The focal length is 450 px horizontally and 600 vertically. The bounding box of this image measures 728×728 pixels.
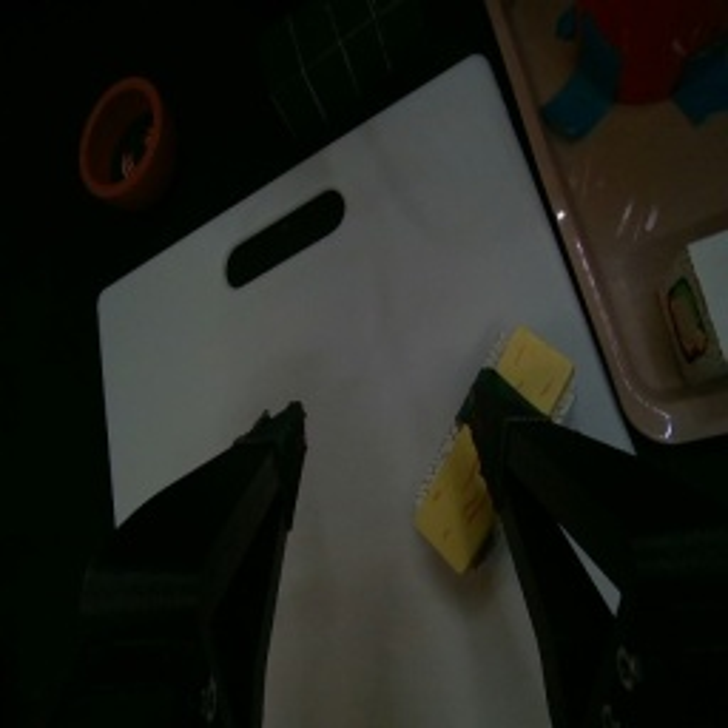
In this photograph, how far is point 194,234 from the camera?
11.27 inches

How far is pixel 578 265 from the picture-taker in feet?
0.669

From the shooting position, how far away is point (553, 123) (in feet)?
0.738

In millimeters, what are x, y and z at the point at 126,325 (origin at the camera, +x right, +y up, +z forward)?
(-156, 17, 289)

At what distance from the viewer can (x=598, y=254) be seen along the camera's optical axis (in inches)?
8.20

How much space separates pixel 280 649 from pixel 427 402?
0.382 ft

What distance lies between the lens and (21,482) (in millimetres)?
292

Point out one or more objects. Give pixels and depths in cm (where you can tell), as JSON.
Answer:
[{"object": "roll", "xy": [453, 510], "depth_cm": 17.4}, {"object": "orange ring", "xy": [129, 129]}]

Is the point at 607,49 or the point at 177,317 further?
the point at 177,317

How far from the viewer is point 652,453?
18.9 centimetres

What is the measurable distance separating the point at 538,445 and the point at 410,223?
156 mm

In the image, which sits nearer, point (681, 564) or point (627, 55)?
point (681, 564)

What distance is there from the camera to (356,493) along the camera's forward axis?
0.222 metres

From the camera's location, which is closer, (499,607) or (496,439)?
(496,439)

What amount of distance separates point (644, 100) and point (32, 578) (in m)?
0.396

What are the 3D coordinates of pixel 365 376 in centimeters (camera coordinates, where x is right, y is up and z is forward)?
(0.0, -0.6, 23.2)

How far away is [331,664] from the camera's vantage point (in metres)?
0.209

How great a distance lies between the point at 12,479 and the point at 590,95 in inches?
15.33
